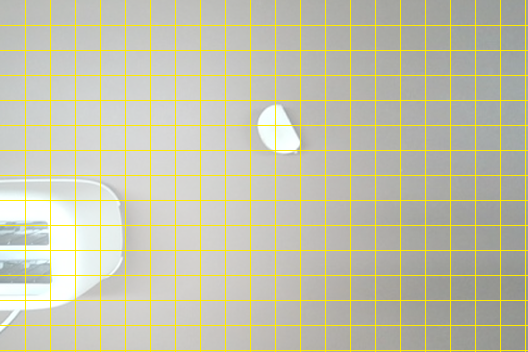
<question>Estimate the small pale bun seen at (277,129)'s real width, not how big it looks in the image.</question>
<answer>roughly 0.044 meters</answer>
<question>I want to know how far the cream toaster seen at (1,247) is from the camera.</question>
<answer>The camera is 0.532 meters from the cream toaster seen at (1,247).</answer>
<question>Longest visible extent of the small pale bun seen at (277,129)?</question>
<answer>I'd put the small pale bun seen at (277,129) at 0.065 meters.</answer>
